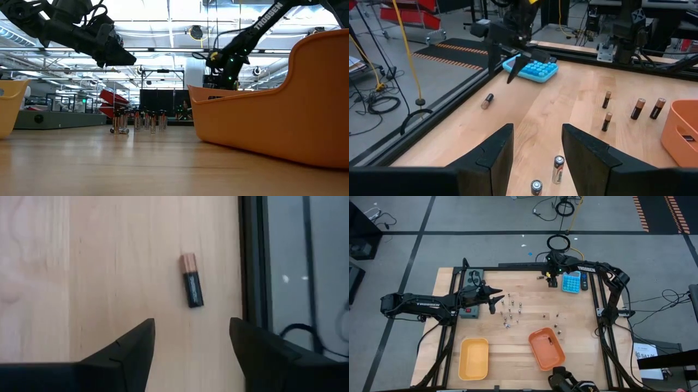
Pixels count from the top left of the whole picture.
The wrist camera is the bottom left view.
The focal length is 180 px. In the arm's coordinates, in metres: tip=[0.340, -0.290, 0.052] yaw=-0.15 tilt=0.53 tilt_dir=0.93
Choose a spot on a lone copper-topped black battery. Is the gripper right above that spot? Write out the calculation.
Lone copper-topped black battery: at (192, 287)
Going straight down, the gripper lands at: (171, 321)
Gap right in the picture ≈ 0.015 m
Gap up in the picture ≈ 0.030 m
Picture right, in the arm's axes = (cos(yaw), sin(yaw)) = (cos(-0.15), sin(-0.15)) = (0.989, -0.149)
Picture up, in the arm's axes = (-sin(yaw), cos(yaw)) = (0.149, 0.989)
Move = gap right · picture right + gap up · picture up = 0.015 · (0.989, -0.149) + 0.030 · (0.149, 0.989) = (0.019, 0.027) m
Goal = tip + move = (0.340, -0.290) + (0.019, 0.027) = (0.359, -0.263) m
Distance to move = √(0.019² + 0.027²) = 0.033 m
Lined up (within 0.02 m)? 0.033 ≥ 0.02, so no
